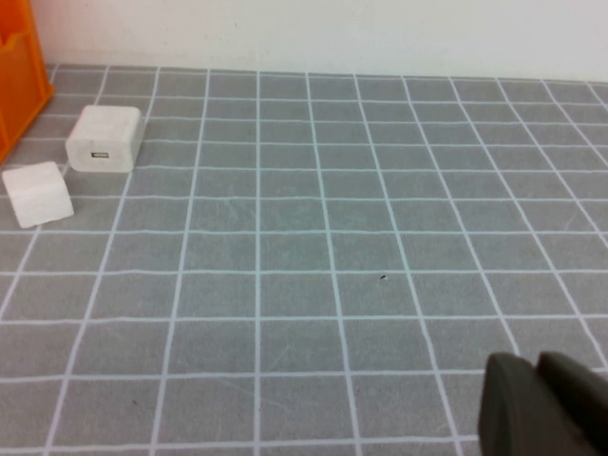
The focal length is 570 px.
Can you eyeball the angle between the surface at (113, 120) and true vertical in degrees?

89°.

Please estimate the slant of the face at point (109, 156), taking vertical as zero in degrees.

2°.

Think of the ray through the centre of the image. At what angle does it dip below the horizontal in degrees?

41°.

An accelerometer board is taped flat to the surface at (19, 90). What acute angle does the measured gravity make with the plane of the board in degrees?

1°.

